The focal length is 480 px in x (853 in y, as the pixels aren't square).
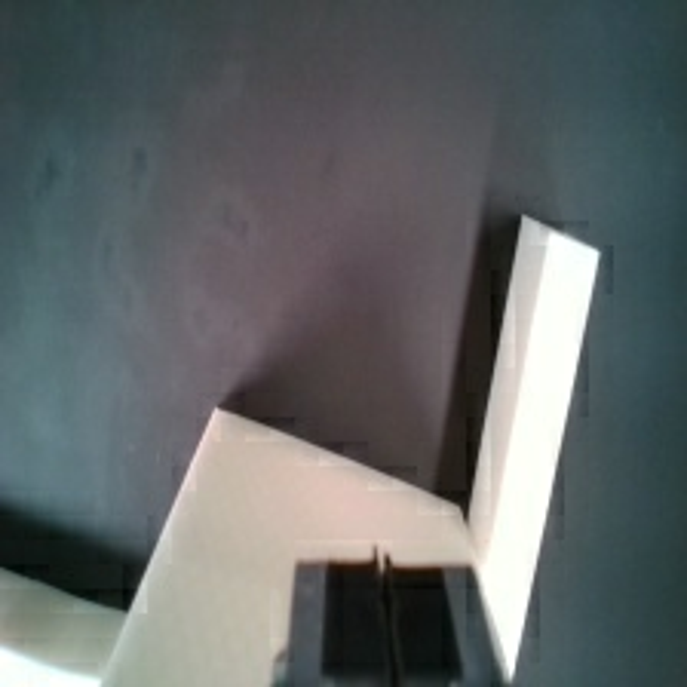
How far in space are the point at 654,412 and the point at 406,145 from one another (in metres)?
0.137

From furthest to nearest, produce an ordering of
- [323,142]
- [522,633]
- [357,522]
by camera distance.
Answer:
[522,633] → [323,142] → [357,522]

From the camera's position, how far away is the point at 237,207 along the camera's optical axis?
0.212 m

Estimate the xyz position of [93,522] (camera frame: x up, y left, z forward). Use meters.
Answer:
(-0.050, 0.121, 0.232)

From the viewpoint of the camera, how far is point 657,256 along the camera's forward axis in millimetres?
218

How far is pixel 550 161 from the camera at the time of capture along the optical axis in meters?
0.211

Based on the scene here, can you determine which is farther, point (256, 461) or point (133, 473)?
point (133, 473)

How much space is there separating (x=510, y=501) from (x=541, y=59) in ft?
0.345

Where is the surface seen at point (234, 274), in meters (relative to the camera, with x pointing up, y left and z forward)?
(0.016, 0.051, 0.216)

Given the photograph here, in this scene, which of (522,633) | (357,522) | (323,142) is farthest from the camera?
(522,633)

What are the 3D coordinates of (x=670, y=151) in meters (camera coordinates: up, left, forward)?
(0.046, -0.140, 0.211)

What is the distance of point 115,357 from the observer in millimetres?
221

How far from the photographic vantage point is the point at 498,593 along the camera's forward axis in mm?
206

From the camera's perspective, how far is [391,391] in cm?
22.4

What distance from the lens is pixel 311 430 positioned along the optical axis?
226mm

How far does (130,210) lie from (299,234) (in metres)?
0.073

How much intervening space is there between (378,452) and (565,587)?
10.2cm

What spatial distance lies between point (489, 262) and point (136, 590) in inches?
7.46

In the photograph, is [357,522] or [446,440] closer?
[357,522]

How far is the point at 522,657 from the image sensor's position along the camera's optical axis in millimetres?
246

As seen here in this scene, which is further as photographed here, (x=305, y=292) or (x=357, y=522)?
(x=305, y=292)

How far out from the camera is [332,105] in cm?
20.6

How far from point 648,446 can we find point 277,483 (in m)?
0.183
